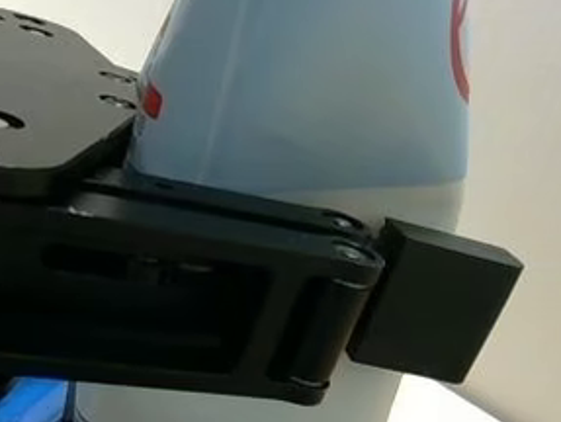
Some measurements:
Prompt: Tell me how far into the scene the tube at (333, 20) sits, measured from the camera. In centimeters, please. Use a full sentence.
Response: The tube at (333, 20) has a depth from the camera of 8.0 cm.

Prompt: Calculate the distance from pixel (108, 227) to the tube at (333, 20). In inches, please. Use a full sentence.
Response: The tube at (333, 20) lies at a distance from pixel (108, 227) of about 1.3 in.

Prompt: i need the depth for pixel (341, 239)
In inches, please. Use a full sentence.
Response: From where the picture was taken, pixel (341, 239) is about 4.0 in away.

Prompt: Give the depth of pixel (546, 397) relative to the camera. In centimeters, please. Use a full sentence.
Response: The range from the camera to pixel (546, 397) is 50.3 cm.

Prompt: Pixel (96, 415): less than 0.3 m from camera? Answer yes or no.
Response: Yes

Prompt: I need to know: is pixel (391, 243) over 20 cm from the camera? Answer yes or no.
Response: No

